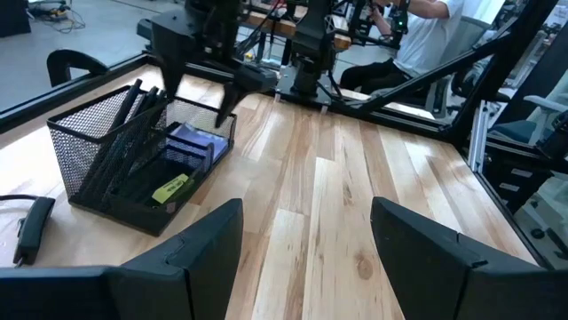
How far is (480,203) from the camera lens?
18.98 inches

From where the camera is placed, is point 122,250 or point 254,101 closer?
point 122,250

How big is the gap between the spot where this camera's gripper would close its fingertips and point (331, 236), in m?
0.257

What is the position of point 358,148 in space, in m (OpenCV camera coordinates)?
(0.136, -0.025, 0.543)

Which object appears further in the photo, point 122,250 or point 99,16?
point 99,16

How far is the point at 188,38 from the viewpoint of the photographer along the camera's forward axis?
318 mm

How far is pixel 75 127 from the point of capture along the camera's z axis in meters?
0.275

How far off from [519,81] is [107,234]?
13.180 feet

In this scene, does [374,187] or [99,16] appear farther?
[99,16]

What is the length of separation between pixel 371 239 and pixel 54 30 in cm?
381.5

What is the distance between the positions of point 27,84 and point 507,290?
2.767 m

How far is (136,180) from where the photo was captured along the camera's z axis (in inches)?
12.65

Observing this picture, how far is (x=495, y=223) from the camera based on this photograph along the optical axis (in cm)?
44.4

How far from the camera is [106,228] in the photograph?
29.2cm

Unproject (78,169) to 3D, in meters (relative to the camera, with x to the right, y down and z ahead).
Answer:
(-0.198, 0.007, 0.272)

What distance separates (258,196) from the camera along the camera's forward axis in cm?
38.1

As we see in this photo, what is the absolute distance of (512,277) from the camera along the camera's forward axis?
0.160 ft

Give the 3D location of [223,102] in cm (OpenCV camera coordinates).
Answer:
(-9.1, -8.6, 41.6)

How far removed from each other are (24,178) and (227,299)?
362mm

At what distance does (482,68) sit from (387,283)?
567 mm

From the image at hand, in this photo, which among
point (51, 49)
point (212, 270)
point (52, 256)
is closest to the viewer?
point (212, 270)

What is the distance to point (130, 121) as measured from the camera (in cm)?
27.0

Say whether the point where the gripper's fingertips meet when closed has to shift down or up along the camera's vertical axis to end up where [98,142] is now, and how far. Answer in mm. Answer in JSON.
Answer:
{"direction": "up", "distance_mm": 36}

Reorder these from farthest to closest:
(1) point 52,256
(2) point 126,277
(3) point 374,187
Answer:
(3) point 374,187 → (1) point 52,256 → (2) point 126,277

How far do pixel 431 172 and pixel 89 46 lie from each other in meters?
3.344

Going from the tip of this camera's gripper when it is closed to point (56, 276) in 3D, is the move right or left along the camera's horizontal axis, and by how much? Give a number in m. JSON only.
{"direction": "left", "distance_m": 0.039}

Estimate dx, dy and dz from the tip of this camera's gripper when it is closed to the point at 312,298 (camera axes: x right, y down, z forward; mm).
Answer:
(16, 115, 173)
